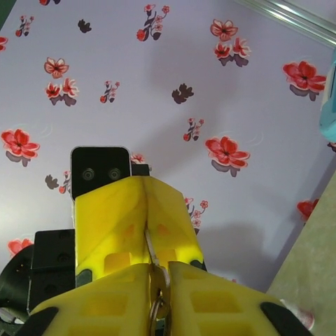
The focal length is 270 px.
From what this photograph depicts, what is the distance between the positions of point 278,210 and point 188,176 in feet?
0.79

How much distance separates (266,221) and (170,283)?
0.68 metres

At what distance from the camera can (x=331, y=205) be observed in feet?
1.86

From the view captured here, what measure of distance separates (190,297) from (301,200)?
28.13 inches

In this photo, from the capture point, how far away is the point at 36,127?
723mm

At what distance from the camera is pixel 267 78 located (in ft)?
2.35

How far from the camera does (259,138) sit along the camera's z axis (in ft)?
2.33

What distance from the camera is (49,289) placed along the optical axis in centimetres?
13.9

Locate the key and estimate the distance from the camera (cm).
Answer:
(150, 253), 9.3 cm

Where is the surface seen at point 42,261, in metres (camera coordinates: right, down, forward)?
(-0.069, 0.051, 0.146)

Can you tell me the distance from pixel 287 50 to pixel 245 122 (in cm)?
21.6

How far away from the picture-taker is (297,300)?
502 mm

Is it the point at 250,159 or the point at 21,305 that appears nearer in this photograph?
the point at 21,305

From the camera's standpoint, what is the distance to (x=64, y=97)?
0.72 m

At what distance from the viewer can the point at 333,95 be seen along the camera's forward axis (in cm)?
34.4

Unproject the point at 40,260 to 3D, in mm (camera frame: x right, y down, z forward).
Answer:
(-70, 51, 146)

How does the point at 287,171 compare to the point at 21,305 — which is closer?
the point at 21,305

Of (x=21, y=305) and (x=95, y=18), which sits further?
(x=95, y=18)
